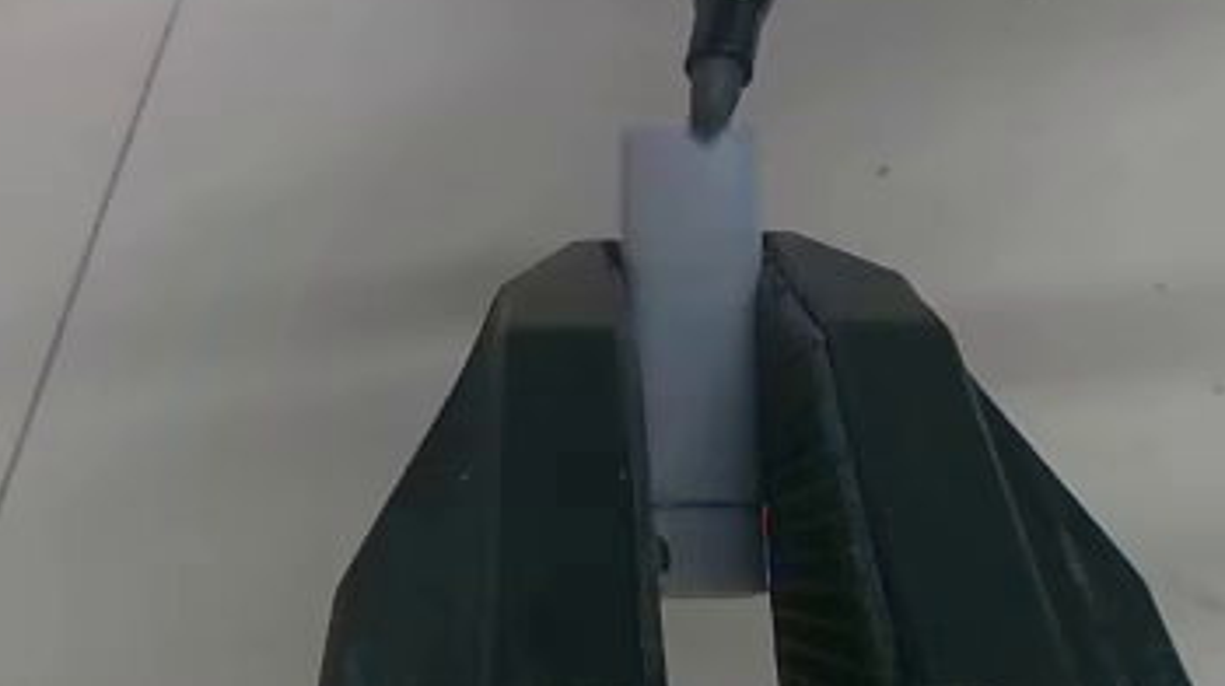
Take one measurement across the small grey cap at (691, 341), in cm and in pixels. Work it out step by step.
True size ≈ 3.0 cm
Edges: (690, 134), (694, 596)
Size in pixels = √((694 − 690)² + (596 − 134)²) = 462 px
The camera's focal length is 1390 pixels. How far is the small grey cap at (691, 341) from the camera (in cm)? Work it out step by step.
Depth = focal length × true size ÷ size in pixels = 1390 × 3.0 ÷ 462 = 9.0 cm
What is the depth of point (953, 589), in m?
0.063
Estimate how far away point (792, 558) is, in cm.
7.7
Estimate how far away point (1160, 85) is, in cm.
20.1
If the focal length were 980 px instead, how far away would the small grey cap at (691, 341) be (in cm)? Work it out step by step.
Depth = focal length × true size ÷ size in pixels = 980 × 3.0 ÷ 462 = 6.4 cm
